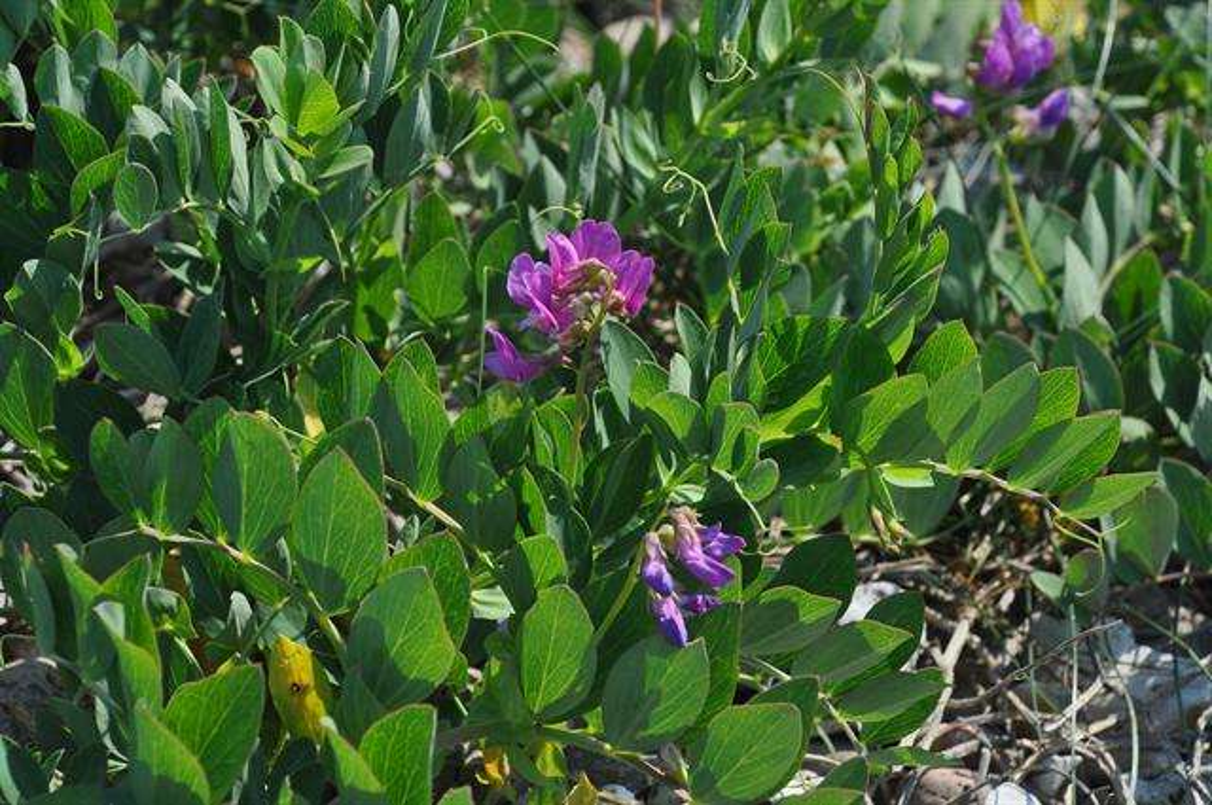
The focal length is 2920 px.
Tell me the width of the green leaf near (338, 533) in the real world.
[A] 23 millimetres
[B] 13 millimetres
[A]

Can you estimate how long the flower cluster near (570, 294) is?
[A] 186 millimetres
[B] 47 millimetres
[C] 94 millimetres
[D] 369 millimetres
[B]

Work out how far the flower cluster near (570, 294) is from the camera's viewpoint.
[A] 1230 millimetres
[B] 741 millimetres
[B]

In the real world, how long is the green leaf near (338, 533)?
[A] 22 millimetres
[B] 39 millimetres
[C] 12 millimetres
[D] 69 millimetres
[B]

